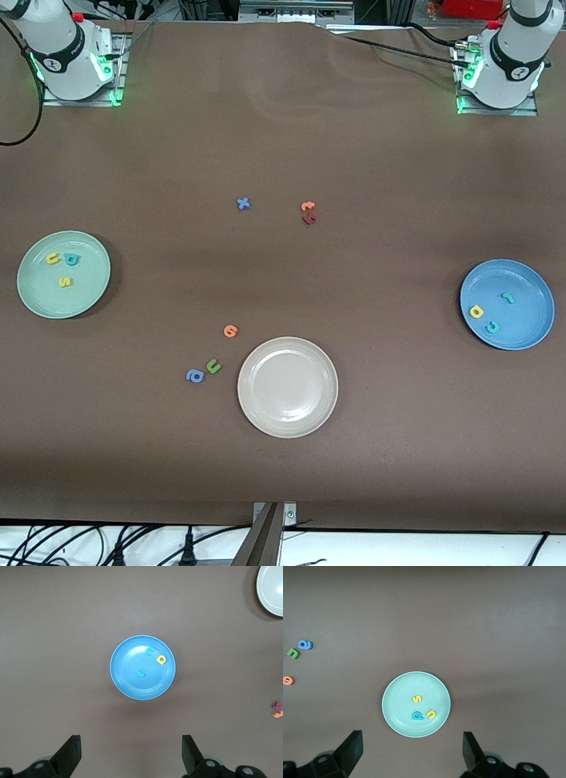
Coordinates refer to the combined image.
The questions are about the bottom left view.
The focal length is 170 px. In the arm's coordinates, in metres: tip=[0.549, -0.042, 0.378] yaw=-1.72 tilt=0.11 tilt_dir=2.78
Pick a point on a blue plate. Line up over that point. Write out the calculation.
Blue plate: pixel (128, 668)
Going straight down, the gripper lands at: (142, 670)
Gap right in the image: about -0.041 m
Gap up in the image: about 0.010 m
Image right, in the arm's axes = (cos(yaw), sin(yaw)) = (cos(-1.72), sin(-1.72)) = (-0.149, -0.989)
Image up, in the arm's axes = (-sin(yaw), cos(yaw)) = (0.989, -0.149)
Move = gap right * image right + gap up * image up = -0.041 * (-0.149, -0.989) + 0.010 * (0.989, -0.149) = (0.016, 0.039) m
Goal = tip + move = (0.549, -0.042) + (0.016, 0.039) = (0.565, -0.003) m
Distance to move = sqrt(0.016^2 + 0.039^2) = 0.042 m
Lined up before moving (within 0.02 m)? 0.042 >= 0.02, so no
